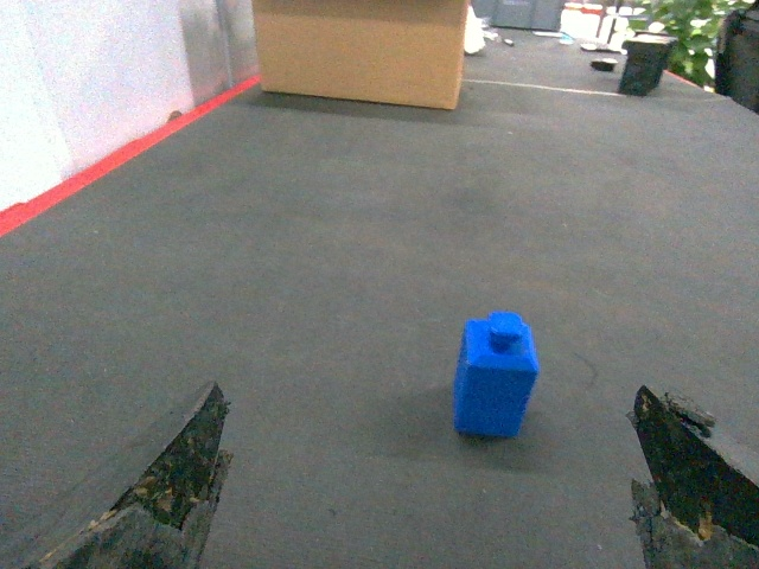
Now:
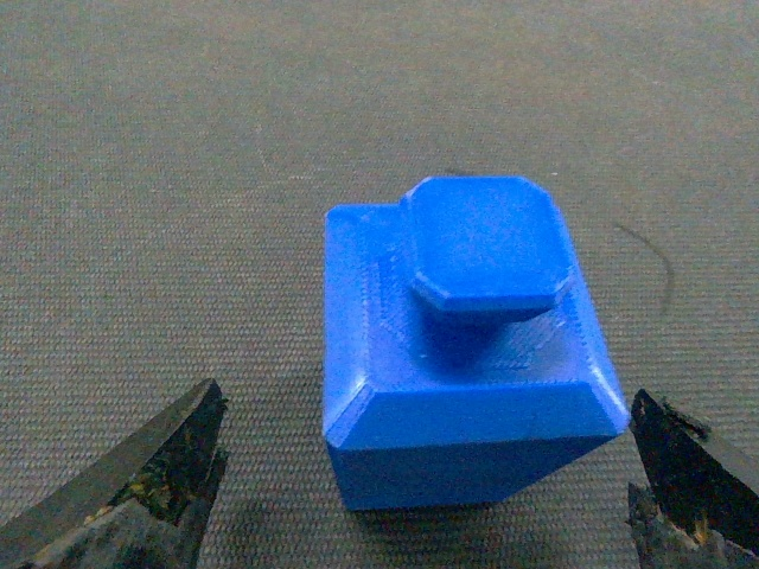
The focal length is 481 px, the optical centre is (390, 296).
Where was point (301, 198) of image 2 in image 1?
[435, 328]
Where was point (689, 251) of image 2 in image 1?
[605, 367]
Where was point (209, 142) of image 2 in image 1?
[394, 302]
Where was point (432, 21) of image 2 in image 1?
[495, 255]
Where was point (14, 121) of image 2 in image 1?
[312, 286]
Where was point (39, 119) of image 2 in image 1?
[321, 286]
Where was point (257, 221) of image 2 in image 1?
[417, 335]
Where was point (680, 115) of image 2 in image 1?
[616, 310]
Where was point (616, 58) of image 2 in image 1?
[589, 281]
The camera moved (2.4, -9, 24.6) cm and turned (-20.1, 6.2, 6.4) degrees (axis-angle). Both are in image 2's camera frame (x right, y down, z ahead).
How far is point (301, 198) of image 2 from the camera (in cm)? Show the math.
Same point in image 1: (435, 328)
Lens distortion: small
Corrected for the turn = (435, 328) rotated by (20.1, -6.2, -6.4) degrees = (377, 153)
Parallax in x = 377 − 301 = 76 px
Pixels from centre = 377 − 390 = -13 px
Depth = (focal length × move right − pixels from centre × move ahead) ÷ parallax = (481 × 2.4 − (-13) × 24.6) ÷ 76 = (1154.4 − (-319.8)) ÷ 76 = 1474.2 ÷ 76 = 19.4 cm
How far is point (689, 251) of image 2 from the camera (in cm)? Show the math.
Same point in image 1: (605, 367)
Lens distortion: small
Corrected for the turn = (605, 367) rotated by (20.1, -6.2, -6.4) degrees = (545, 176)
Parallax in x = 545 − 689 = -144 px
Pixels from centre = 545 − 390 = 155 px
Depth = (focal length × move right − pixels from centre × move ahead) ÷ parallax = (481 × 2.4 − 155 × 24.6) ÷ (-144) = (1154.4 − 3813) ÷ (-144) = -2658.6 ÷ (-144) = 18.5 cm
